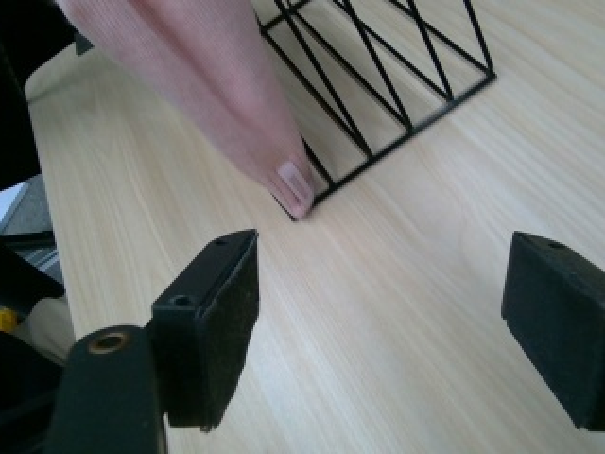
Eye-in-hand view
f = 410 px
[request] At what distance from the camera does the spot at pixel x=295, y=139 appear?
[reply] 228 millimeters
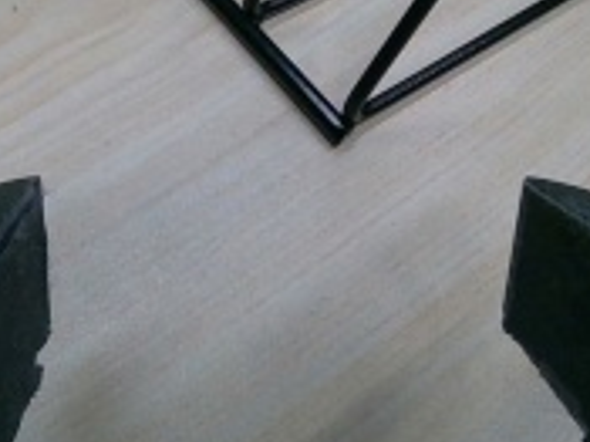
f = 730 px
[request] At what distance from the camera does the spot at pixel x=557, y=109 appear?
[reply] 160 millimeters
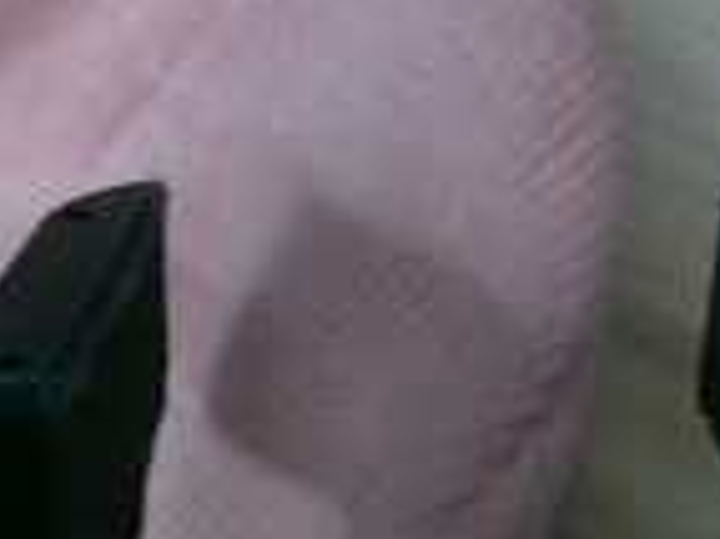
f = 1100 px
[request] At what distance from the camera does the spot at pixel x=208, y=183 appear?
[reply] 120 millimeters
